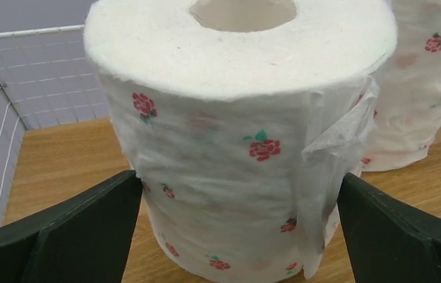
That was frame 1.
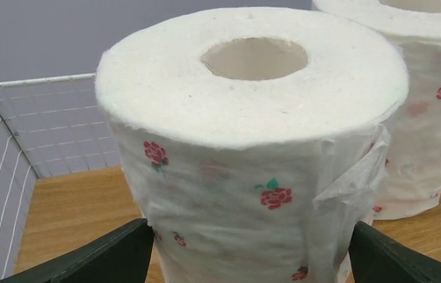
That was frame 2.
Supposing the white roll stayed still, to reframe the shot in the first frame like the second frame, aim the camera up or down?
up

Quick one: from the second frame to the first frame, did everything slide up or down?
up

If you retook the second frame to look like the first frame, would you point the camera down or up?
down

